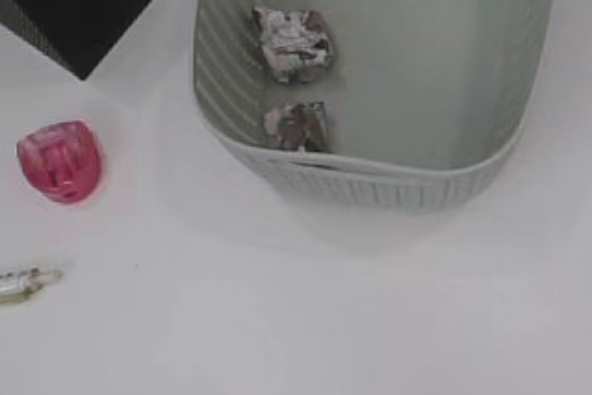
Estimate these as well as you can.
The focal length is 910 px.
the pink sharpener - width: 38 millimeters
